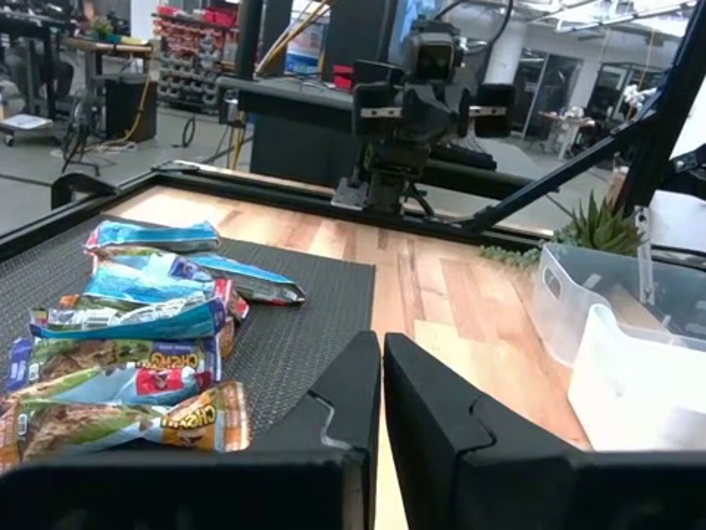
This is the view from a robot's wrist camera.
- Need depth of the point at (58, 418) from the camera. Measure in m.
- around 0.284 meters
- How far away from the viewer does the Granola Bars at pixel (121, 368) sit? Measure in m.
- around 0.331 meters
- closer to camera: the point at (300, 286) or the point at (493, 277)?
- the point at (300, 286)
